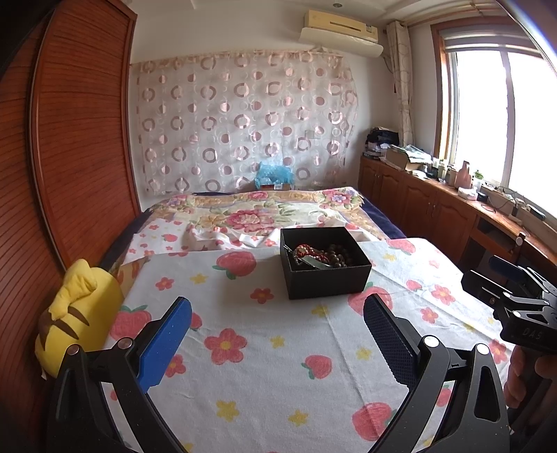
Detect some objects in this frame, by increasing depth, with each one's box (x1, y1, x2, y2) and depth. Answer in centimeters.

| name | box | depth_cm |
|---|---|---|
| floral bedspread | [105, 239, 512, 453] | 21.6 |
| black box | [280, 227, 371, 300] | 29.8 |
| floral bedspread | [121, 187, 386, 264] | 106.7 |
| wooden cabinet | [429, 191, 476, 263] | 107.8 |
| wooden cabinet | [399, 178, 436, 238] | 142.3 |
| cardboard box | [386, 148, 424, 171] | 155.3 |
| patterned curtain | [131, 51, 358, 195] | 175.8 |
| wooden cabinet | [372, 166, 404, 224] | 181.5 |
| cardboard box | [260, 183, 291, 191] | 199.5 |
| blue plastic bag | [254, 164, 293, 190] | 209.9 |

